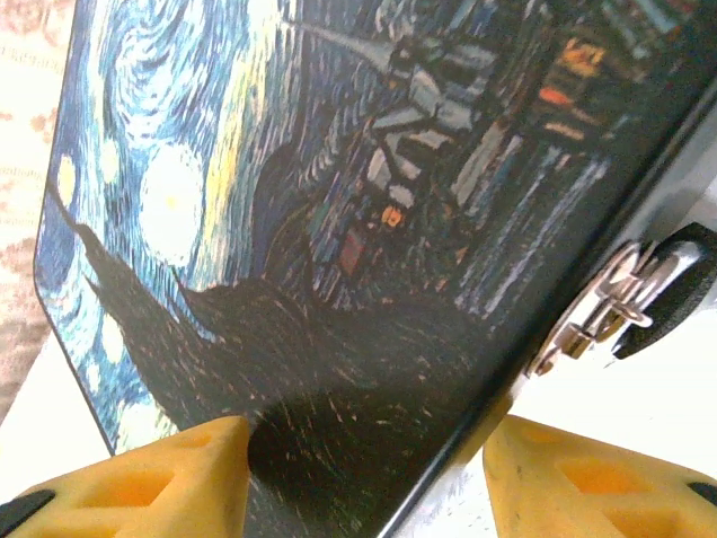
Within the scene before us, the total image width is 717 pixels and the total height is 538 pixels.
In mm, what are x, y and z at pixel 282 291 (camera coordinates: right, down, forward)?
(-14, 4, 84)

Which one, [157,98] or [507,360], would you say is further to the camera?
[157,98]

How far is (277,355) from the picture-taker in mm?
85

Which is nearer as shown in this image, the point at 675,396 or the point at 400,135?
the point at 400,135

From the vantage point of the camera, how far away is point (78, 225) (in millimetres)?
146

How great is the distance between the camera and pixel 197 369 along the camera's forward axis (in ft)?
0.340

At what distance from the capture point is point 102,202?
13.3 centimetres

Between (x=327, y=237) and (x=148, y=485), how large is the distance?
50mm

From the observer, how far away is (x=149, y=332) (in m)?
0.118

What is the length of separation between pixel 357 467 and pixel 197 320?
0.052 metres

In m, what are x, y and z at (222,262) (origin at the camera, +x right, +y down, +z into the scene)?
(-0.029, -0.001, 0.095)

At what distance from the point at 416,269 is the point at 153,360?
8.6cm

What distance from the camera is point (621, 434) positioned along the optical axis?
0.122m

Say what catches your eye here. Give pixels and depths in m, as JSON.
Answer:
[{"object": "swirly painted lid", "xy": [282, 168], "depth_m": 0.082}, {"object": "silver latch", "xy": [608, 305], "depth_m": 0.057}]

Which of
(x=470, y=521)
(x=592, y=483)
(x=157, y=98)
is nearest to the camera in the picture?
(x=592, y=483)

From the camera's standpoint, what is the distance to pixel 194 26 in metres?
0.098

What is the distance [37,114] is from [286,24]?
0.870 feet

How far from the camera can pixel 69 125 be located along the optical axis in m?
0.146
